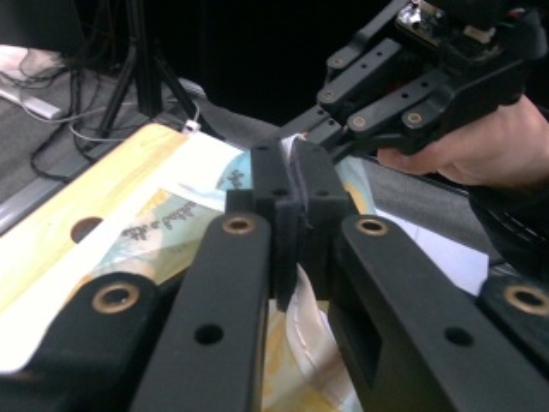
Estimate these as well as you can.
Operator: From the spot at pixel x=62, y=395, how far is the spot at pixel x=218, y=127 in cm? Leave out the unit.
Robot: 169.8
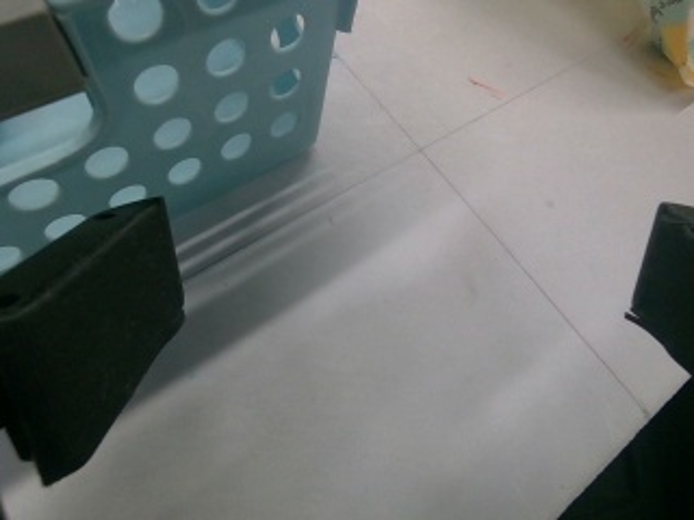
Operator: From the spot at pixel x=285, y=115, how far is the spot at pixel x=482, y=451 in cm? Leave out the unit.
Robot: 10.5
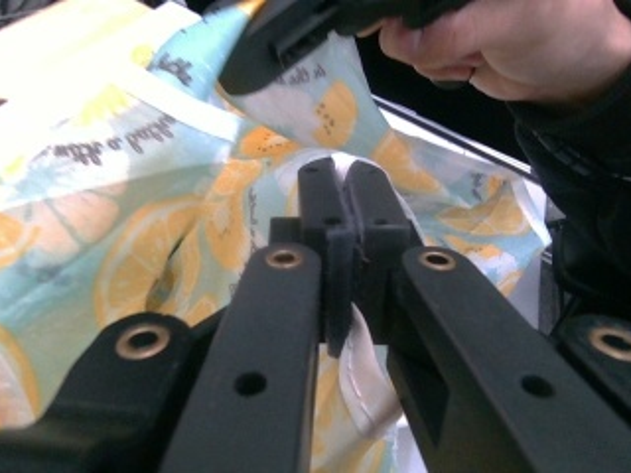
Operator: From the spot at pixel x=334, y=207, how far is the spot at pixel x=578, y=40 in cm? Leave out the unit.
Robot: 15.3
